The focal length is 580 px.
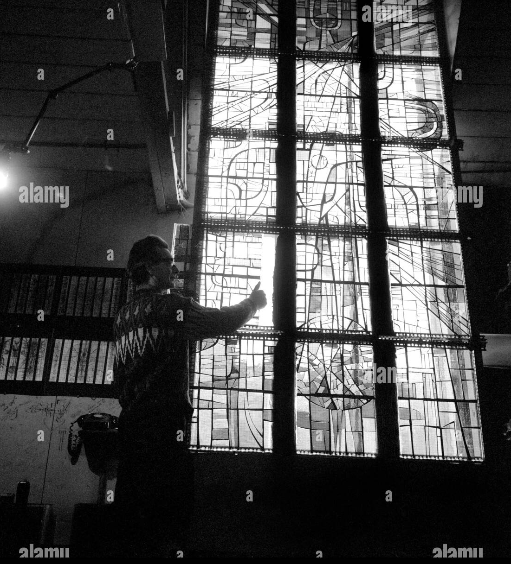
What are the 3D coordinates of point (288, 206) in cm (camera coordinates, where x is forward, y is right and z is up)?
(413, 24, 53)

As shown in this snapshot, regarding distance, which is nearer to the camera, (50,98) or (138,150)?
(50,98)

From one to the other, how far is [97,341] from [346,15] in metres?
3.51

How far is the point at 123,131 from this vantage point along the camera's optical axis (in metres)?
4.35

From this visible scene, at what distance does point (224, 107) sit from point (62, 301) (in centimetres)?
192

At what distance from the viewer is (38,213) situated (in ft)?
14.7

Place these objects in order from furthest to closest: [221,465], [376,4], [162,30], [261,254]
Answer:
1. [376,4]
2. [261,254]
3. [221,465]
4. [162,30]

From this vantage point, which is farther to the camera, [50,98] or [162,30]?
[50,98]

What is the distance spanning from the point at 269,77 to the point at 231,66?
327mm

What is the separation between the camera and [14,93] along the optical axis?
4106mm

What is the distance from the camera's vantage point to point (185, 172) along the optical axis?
443cm

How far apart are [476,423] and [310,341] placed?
3.72 ft

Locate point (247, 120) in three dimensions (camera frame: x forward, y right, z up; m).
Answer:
(4.46, -0.06, 1.24)

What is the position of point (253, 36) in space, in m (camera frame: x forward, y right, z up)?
(4.86, -0.02, 2.06)

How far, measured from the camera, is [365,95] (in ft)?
15.2

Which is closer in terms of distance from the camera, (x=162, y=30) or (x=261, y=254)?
(x=162, y=30)

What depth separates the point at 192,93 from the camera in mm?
4651

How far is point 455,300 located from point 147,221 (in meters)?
2.27

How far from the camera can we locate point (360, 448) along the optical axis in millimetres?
3495

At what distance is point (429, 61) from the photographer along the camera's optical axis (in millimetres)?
4838

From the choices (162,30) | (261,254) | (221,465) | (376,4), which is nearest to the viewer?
(162,30)

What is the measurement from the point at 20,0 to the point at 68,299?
1.93 metres

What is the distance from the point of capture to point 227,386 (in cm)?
362
